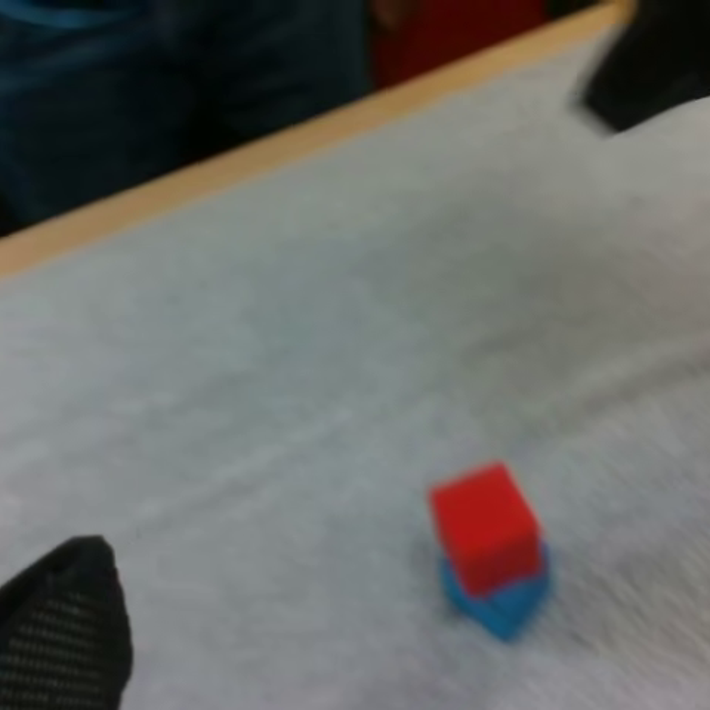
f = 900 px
**Question:** Of the two upright gridlines in a rule-of-thirds overlay, which one, left or right, is more distant from the blue cube at [502, 599]?
A: left
B: right
**Answer:** A: left

**Question:** To remove the red cube at [484, 527] from the shot by discarding one half, right or left, which half goes?
A: left
B: right
**Answer:** B: right

**Question:** Would someone who claims the red cube at [484, 527] lies right of the image centre be mistaken?
A: yes
B: no
**Answer:** B: no

